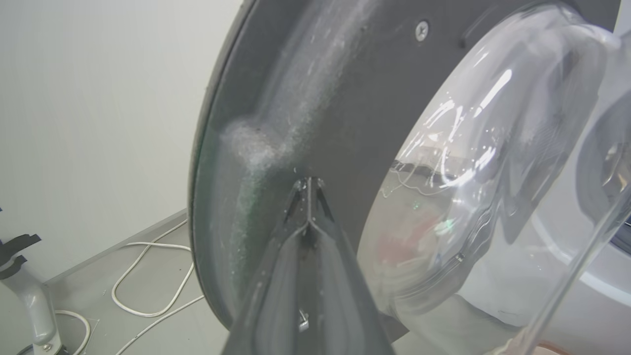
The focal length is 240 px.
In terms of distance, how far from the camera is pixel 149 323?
58.6cm

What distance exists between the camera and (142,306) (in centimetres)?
62.2

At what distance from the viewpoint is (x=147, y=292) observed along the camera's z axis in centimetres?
65.5
